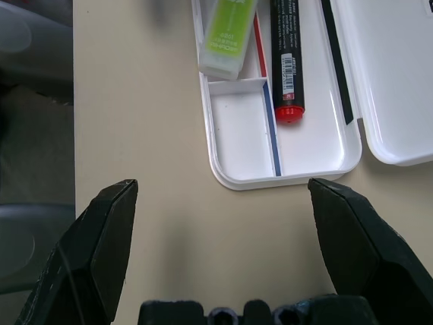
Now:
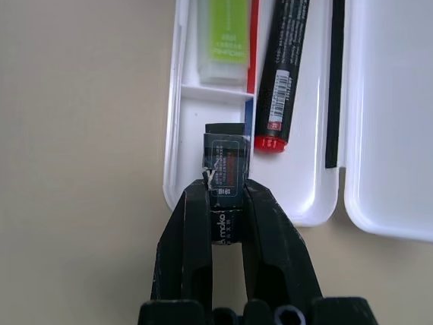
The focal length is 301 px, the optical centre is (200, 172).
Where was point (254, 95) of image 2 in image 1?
[266, 77]
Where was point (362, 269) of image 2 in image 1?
[412, 210]
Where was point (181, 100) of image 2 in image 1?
[210, 97]
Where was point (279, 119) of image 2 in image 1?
[292, 90]
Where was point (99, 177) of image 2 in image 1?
[161, 166]
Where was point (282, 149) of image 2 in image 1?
[301, 116]
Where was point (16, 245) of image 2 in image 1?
hidden
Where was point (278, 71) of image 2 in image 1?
[282, 55]
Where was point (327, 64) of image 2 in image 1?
[326, 41]
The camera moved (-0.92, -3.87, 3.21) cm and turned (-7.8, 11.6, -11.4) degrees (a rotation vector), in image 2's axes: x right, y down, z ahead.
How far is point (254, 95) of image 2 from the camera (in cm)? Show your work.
Match in image 1: (266, 77)
Lens distortion: small
Corrected for the turn = (266, 77) rotated by (7.8, -11.6, 11.4) degrees = (228, 43)
Disparity in y = 43 - 95 = -52 px
Pixels from centre = 43 - 172 = -129 px
Depth = (focal length × move down - pixels from centre × move ahead) / disparity = (301 × (-3.87) - (-129) × 3.21) / (-52) = (-1164.87 - (-414.09)) / (-52) = -750.78 / (-52) = 14.4 cm
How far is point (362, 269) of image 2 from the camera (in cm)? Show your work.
Match in image 1: (412, 210)
Lens distortion: small
Corrected for the turn = (412, 210) rotated by (7.8, -11.6, 11.4) degrees = (323, 198)
Disparity in y = 198 - 269 = -71 px
Pixels from centre = 198 - 172 = 26 px
Depth = (focal length × move down - pixels from centre × move ahead) / disparity = (301 × (-3.87) - 26 × 3.21) / (-71) = (-1164.87 - 83.46) / (-71) = -1248.33 / (-71) = 17.6 cm
